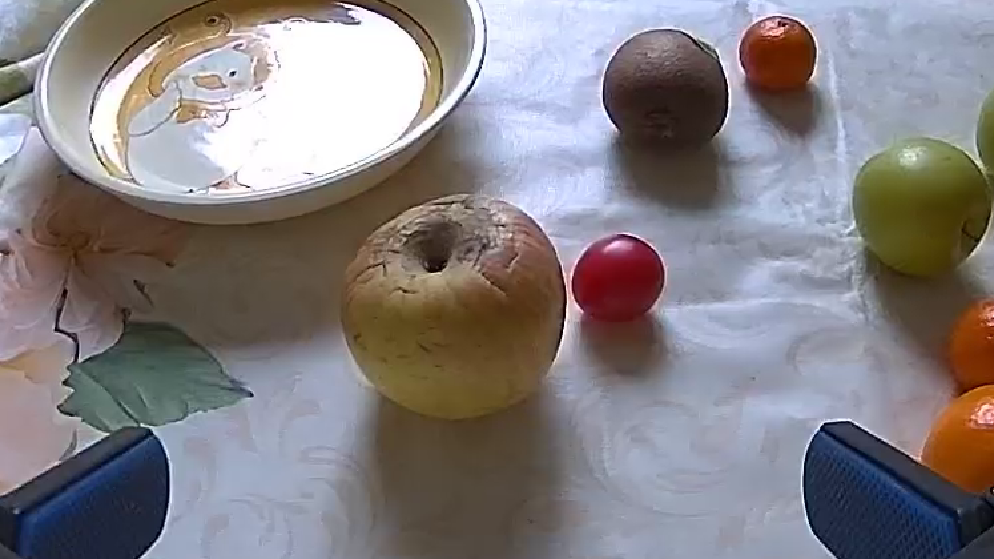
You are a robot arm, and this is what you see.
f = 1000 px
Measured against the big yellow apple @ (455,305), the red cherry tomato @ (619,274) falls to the right in the image.
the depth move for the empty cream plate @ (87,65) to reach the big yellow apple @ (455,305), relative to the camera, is closer
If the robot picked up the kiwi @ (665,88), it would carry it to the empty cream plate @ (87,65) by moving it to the left in the frame.
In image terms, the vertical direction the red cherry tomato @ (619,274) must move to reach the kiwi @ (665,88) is up.
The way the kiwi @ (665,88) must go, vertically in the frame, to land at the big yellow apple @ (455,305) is down.
